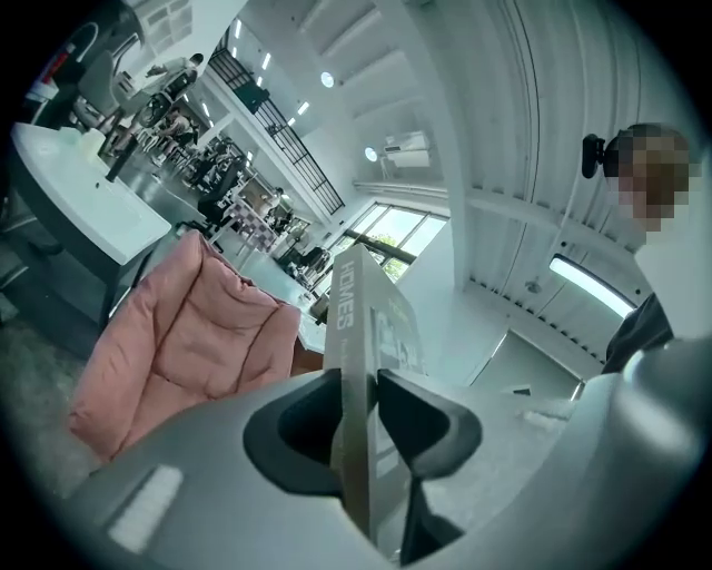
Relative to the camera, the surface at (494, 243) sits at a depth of 182.0 centimeters.
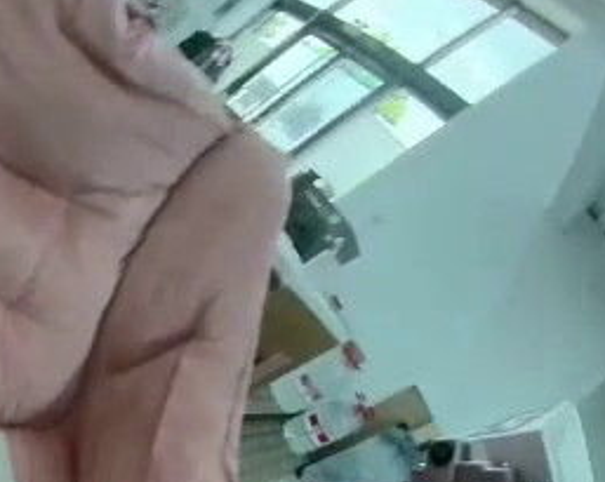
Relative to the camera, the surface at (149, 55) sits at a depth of 36.2 centimeters.
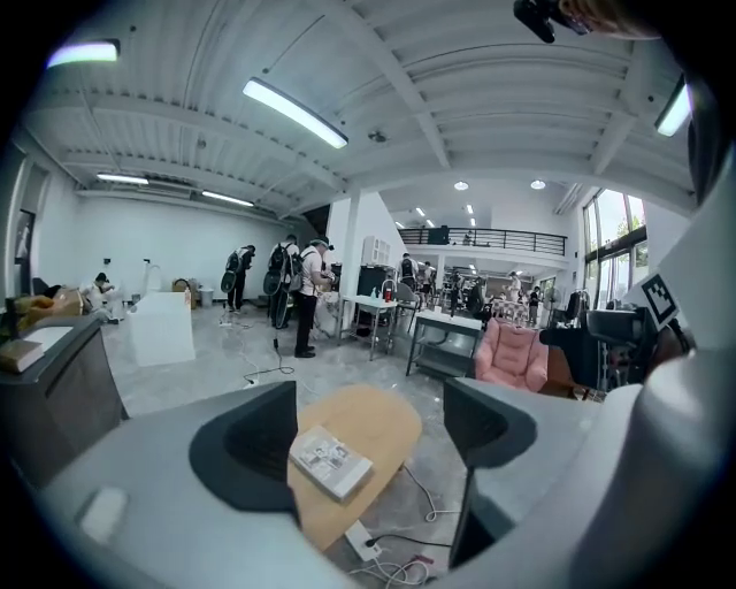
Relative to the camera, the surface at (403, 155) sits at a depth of 200.2 centimeters.
